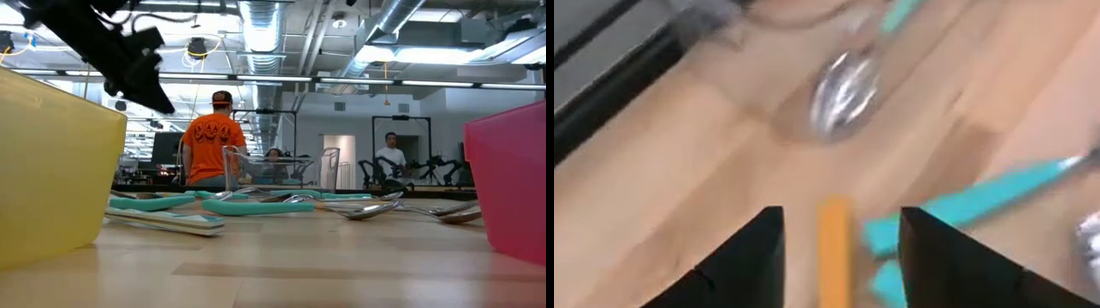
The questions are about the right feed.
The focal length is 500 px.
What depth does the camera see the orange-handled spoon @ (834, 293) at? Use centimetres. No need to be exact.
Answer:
25 centimetres
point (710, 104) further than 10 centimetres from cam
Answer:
yes
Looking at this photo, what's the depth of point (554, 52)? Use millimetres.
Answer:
1751 millimetres
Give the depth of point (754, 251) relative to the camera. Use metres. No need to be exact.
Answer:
0.08 metres
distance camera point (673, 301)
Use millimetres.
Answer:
65 millimetres
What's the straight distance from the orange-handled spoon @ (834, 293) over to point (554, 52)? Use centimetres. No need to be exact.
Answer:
185 centimetres
